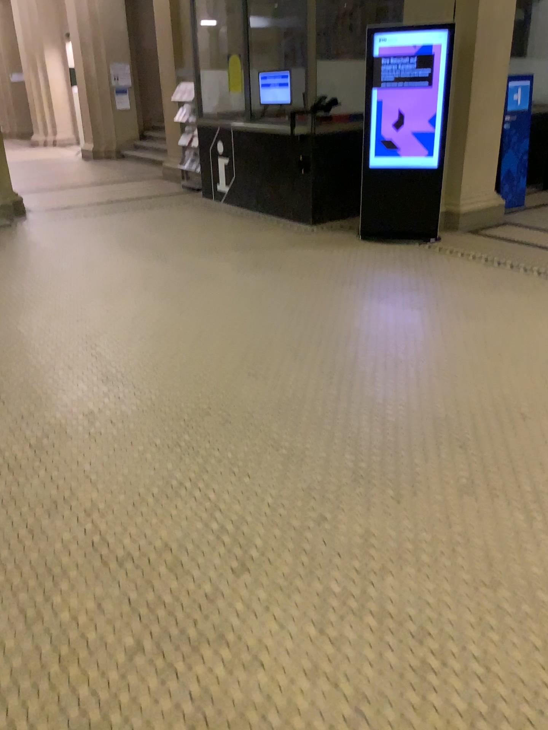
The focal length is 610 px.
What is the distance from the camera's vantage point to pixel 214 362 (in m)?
3.37

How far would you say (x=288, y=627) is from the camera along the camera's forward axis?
67.9 inches

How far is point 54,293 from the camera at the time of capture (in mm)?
4570

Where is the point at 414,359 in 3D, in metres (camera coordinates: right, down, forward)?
(0.78, 0.01, 3.33)

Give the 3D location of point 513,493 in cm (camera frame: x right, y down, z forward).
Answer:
(90, 51, 226)

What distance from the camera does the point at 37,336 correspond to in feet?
12.5

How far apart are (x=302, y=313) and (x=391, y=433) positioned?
1.57 metres

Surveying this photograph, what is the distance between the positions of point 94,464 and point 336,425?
3.48 ft

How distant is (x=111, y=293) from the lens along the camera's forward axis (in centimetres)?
453

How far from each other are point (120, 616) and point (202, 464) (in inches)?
31.0

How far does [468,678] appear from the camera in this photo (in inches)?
61.6

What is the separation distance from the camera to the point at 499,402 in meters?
2.88

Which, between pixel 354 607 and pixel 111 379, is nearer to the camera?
pixel 354 607

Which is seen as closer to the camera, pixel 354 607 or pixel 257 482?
pixel 354 607

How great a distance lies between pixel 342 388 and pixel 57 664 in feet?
6.00

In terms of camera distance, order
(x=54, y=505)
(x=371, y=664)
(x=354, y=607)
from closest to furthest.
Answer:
(x=371, y=664) < (x=354, y=607) < (x=54, y=505)

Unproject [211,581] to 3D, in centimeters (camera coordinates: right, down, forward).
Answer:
(-19, 70, 189)

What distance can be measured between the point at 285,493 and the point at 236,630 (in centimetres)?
64

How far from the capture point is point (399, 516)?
2154mm

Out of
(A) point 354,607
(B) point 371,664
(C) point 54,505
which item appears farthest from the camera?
(C) point 54,505

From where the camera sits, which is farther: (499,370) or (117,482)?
(499,370)

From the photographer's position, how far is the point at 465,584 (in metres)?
1.85

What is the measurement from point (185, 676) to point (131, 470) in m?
1.00
